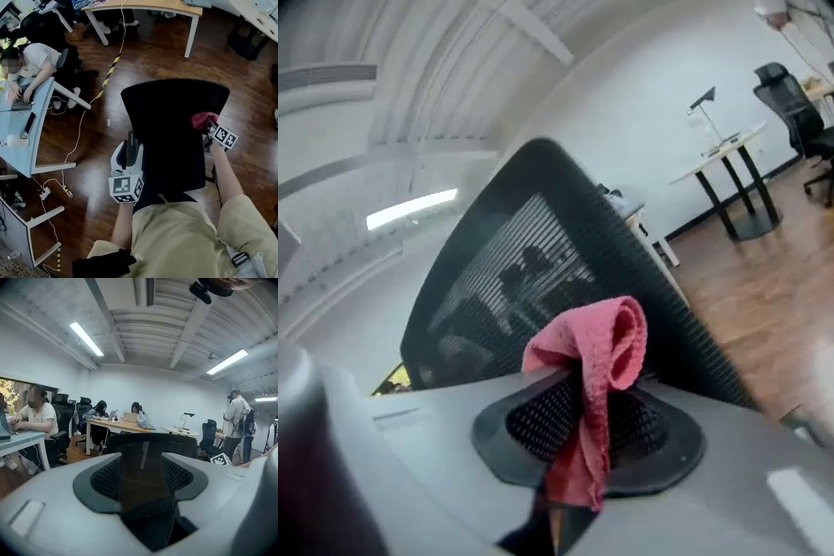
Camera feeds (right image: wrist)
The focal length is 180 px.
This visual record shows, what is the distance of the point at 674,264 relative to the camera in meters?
1.498

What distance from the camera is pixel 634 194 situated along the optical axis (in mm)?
1940

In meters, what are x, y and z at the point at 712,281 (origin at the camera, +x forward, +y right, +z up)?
(0.973, 1.108, -0.035)

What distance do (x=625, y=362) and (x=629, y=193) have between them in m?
2.347

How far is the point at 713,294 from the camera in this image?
0.897 metres

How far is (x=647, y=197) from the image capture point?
6.199 ft

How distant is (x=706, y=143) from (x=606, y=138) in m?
1.174

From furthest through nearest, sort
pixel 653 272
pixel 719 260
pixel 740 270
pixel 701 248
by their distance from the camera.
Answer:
pixel 701 248
pixel 719 260
pixel 740 270
pixel 653 272

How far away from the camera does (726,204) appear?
147.8 centimetres

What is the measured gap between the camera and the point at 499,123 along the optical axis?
2137 mm

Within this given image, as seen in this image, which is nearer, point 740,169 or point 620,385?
point 620,385

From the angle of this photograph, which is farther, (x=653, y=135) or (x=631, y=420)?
(x=653, y=135)

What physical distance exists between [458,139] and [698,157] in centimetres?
296.9

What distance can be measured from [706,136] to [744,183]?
755 mm

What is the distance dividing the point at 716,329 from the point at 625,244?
1.074 m

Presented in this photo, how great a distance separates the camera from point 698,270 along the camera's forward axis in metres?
1.191

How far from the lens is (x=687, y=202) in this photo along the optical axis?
167.5cm

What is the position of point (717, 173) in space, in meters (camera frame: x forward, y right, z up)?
(1.366, 1.822, 1.259)

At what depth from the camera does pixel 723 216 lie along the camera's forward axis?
3.376 feet

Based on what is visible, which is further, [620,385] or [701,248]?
[701,248]

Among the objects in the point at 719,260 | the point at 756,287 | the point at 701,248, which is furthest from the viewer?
the point at 701,248

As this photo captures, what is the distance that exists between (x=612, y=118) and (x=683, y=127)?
32.27 inches

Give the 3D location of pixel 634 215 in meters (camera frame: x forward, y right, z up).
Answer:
(0.959, 0.459, 0.383)
